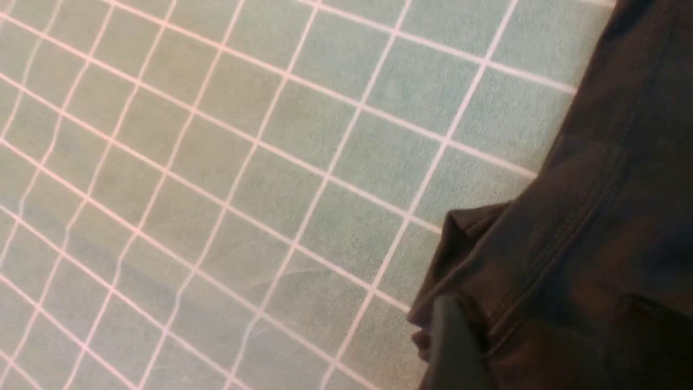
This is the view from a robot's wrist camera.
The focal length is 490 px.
In this picture, how far from the camera is the point at column 392, row 101? I need it in centimeters. Roughly is fine. Tell me briefly.
Maybe 22 cm.
I need to know if the point at column 43, row 326 is closer than 10 cm to the camera.
No
Estimate the distance between the camera and the point at column 391, row 364. I need it in centimeters. Roughly is fine. Answer in a sentence.
It's 22 cm away.
